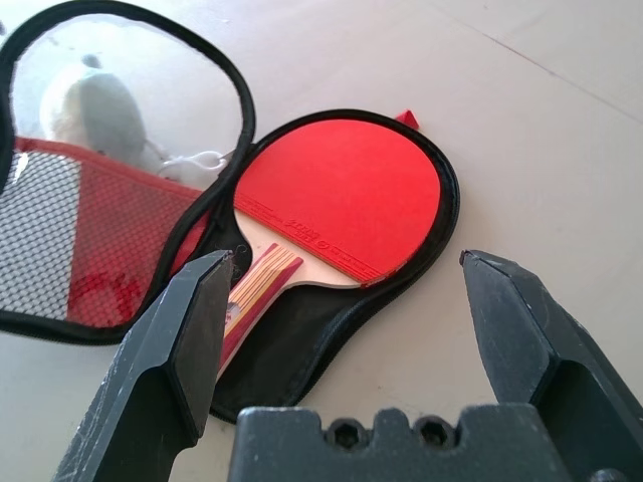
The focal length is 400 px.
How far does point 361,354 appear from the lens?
0.800 ft

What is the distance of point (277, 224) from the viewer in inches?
11.26

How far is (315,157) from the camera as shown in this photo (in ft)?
1.075

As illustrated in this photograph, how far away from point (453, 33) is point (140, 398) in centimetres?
51.7

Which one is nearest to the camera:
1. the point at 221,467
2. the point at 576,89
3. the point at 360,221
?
the point at 221,467

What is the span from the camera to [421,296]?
26.8cm

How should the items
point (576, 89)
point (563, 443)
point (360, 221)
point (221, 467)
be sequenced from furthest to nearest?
1. point (576, 89)
2. point (360, 221)
3. point (221, 467)
4. point (563, 443)

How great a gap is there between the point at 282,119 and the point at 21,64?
297 mm

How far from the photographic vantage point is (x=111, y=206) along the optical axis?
0.869 feet

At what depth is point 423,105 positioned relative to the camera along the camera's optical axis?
386mm

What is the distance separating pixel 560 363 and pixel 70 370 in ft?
0.846

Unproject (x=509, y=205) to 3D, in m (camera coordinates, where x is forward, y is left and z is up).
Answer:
(0.315, -0.155, 0.028)

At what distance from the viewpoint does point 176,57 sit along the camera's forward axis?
0.429 meters

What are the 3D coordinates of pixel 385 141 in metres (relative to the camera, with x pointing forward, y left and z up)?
(0.336, -0.059, 0.085)

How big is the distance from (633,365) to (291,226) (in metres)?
0.236

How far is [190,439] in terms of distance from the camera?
0.288 feet

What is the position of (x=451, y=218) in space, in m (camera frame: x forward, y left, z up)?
(0.292, -0.100, 0.016)

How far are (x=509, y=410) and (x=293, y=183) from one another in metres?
0.264

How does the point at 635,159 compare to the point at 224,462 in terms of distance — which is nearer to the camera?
the point at 224,462

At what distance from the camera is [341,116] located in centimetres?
36.1

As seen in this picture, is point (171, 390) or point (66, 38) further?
point (66, 38)

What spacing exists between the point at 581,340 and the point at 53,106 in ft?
1.086

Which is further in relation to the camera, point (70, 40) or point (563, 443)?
point (70, 40)
